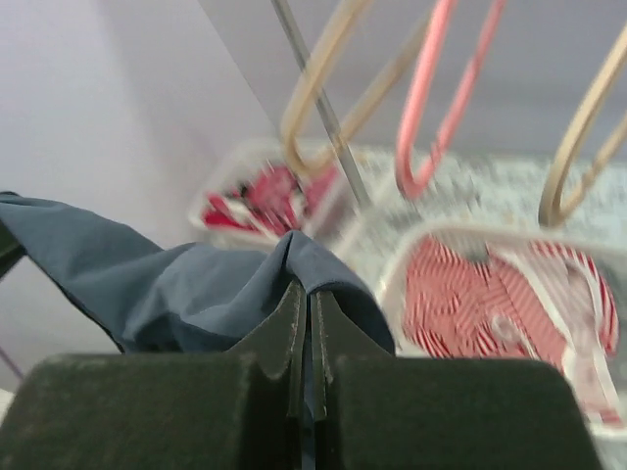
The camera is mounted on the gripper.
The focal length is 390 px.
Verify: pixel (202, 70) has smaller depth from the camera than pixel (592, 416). no
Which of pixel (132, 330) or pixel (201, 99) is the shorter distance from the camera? pixel (132, 330)
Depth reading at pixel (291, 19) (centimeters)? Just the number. 50.1
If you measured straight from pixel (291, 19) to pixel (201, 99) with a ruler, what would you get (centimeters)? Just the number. 48.2
